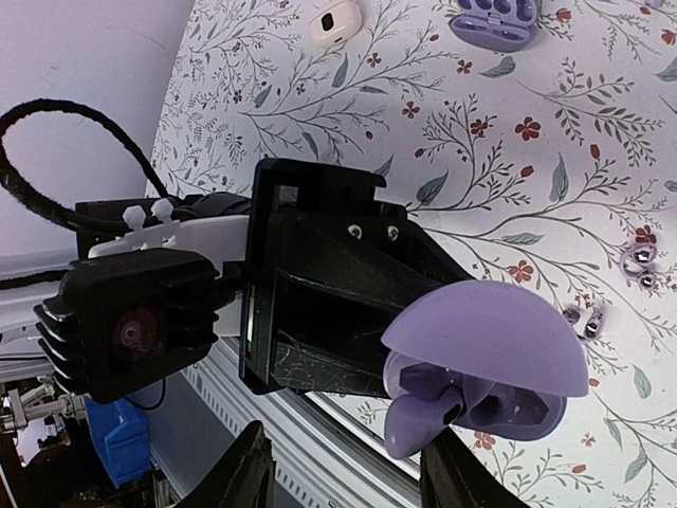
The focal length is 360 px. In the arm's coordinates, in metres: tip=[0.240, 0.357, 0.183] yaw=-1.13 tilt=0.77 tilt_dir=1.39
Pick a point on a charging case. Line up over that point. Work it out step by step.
Charging case: at (497, 25)
Going straight down, the gripper lands at: (500, 319)
Offset right in the image ≈ 0.019 m
Offset up in the image ≈ 0.202 m
Image right, in the arm's axes = (cos(yaw), sin(yaw)) = (cos(-1.13), sin(-1.13)) = (0.427, -0.904)
Image up, in the arm's axes = (-sin(yaw), cos(yaw)) = (0.904, 0.427)
Move = offset right * image right + offset up * image up = 0.019 * (0.427, -0.904) + 0.202 * (0.904, 0.427) = (0.191, 0.069) m
Target = tip + move = (0.240, 0.357) + (0.191, 0.069) = (0.431, 0.426) m
Distance to move = sqrt(0.191^2 + 0.069^2) = 0.203 m
Already lined up (within 0.02 m)? 0.203 >= 0.02, so no
